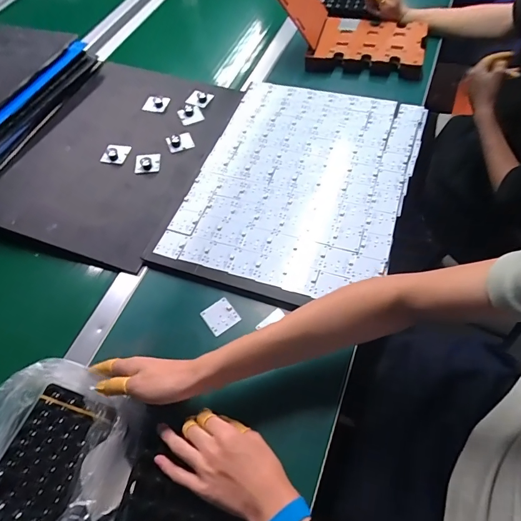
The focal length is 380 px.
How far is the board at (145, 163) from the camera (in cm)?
75.8
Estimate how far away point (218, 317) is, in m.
0.58
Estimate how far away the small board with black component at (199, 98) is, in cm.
84.9
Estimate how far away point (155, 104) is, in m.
0.84
